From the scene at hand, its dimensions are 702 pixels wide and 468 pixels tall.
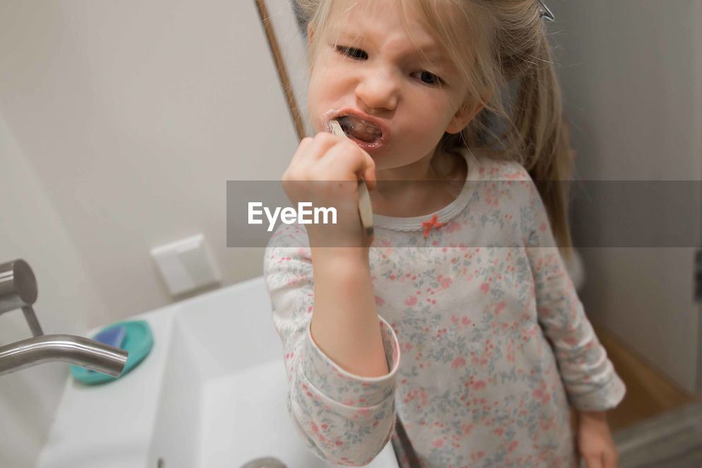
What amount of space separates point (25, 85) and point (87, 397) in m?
0.41

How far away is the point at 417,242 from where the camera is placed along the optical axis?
1.77 feet

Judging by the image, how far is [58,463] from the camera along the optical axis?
0.56 metres

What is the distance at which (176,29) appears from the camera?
0.66 meters

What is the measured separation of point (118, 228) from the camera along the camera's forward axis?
0.76m

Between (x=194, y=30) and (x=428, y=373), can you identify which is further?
(x=194, y=30)

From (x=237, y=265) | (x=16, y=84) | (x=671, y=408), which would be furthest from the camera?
(x=671, y=408)

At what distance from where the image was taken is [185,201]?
771mm

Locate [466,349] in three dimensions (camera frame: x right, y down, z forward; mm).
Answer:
(129, 128, 559)

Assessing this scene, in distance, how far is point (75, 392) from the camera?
2.15ft

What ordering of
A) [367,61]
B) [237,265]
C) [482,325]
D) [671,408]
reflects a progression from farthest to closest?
[671,408]
[237,265]
[482,325]
[367,61]

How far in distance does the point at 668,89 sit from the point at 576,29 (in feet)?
0.75

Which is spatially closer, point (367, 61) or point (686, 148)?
point (367, 61)

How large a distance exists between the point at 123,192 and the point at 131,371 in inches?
10.1

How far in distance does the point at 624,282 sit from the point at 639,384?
27 centimetres

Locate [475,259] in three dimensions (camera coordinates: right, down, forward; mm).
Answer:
(138, 28, 549)

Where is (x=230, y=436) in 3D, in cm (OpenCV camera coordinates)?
(-16, 27, 68)

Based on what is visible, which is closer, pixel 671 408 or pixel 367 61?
pixel 367 61

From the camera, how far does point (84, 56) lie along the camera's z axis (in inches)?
25.8

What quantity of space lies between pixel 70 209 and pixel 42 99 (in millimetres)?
159

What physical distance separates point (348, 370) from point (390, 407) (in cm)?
6

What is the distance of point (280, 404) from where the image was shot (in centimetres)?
71

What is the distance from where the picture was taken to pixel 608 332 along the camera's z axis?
1.40 meters
